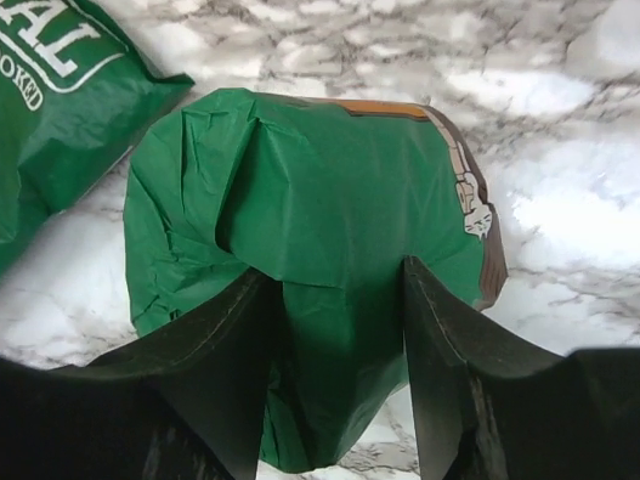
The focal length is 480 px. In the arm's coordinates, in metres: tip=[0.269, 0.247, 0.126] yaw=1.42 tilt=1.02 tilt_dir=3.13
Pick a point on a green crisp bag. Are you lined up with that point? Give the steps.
Green crisp bag: at (311, 192)
Spot straight below the gripper: (339, 269)
Gap right in the image ≈ 0.003 m
Gap up in the image ≈ 0.018 m
Image right, in the arm's axes = (cos(yaw), sin(yaw)) = (cos(1.42), sin(1.42)) = (0.150, 0.989)
Image up, in the arm's axes = (-sin(yaw), cos(yaw)) = (-0.989, 0.150)
Move = gap right × image right + gap up × image up = 0.003 × (0.150, 0.989) + 0.018 × (-0.989, 0.150) = (-0.017, 0.006) m
Target = tip + move = (0.269, 0.247) + (-0.017, 0.006) = (0.252, 0.253) m
Length of the move = √((-0.017)² + 0.006²) = 0.018 m
Lined up (within 0.02 m)? 0.018 < 0.02, so yes
